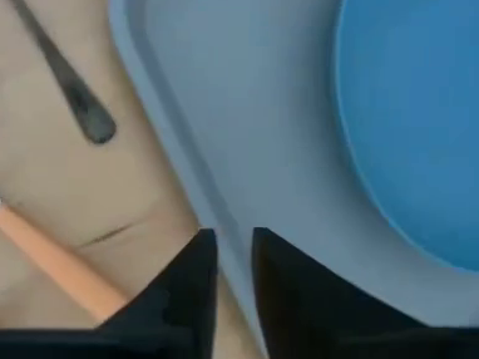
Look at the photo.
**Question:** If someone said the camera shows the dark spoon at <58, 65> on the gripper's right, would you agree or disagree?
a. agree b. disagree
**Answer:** b.

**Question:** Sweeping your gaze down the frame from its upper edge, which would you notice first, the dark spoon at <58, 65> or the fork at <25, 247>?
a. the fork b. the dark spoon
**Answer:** b.

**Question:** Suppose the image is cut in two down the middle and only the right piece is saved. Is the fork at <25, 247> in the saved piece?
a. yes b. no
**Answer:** b.

